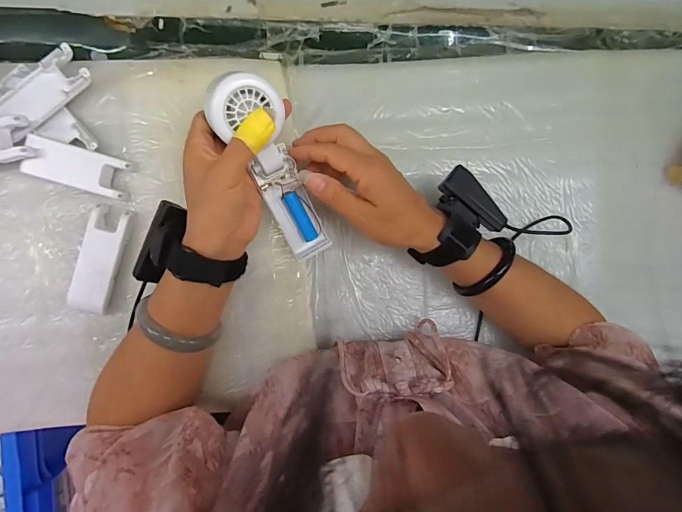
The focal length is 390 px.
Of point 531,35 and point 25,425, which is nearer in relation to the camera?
point 25,425

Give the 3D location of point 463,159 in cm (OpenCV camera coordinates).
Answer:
(13.3, -10.5, 42.5)

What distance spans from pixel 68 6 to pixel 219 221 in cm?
30.3

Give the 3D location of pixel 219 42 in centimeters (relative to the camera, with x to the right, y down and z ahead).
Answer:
(-12.7, -22.4, 40.7)

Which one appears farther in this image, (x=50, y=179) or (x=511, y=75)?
(x=511, y=75)

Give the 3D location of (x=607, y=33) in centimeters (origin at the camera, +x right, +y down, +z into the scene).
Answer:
(29.6, -24.8, 43.2)

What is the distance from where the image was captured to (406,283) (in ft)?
1.367

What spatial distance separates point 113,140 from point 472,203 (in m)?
0.355

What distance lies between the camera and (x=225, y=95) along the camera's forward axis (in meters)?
0.289

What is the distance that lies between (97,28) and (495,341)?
0.521 metres

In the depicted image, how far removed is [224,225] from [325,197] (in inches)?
3.41

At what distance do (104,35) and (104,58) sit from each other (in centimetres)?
2.2

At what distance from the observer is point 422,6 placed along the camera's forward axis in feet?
1.381

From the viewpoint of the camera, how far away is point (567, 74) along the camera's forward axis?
1.423 ft

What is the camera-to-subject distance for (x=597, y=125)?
1.428ft

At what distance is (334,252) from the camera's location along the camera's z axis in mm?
404

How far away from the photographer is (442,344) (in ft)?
1.170

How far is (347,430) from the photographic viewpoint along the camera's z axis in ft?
0.959

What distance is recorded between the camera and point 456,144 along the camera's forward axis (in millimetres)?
427

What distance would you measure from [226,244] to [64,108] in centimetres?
23.1
